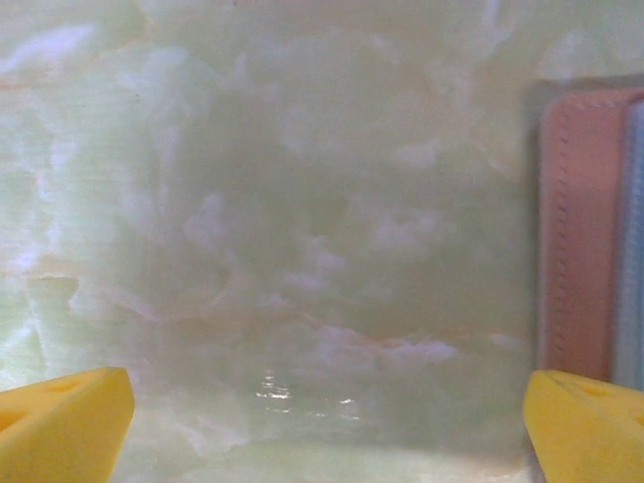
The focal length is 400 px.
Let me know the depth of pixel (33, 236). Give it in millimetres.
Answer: 109 mm
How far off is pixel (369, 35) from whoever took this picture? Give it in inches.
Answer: 3.7 in
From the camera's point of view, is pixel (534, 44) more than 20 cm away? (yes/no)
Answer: No
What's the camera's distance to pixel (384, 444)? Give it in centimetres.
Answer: 10.4 cm
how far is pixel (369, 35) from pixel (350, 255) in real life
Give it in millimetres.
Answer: 53 mm
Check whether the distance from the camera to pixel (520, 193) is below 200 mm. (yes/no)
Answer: Yes
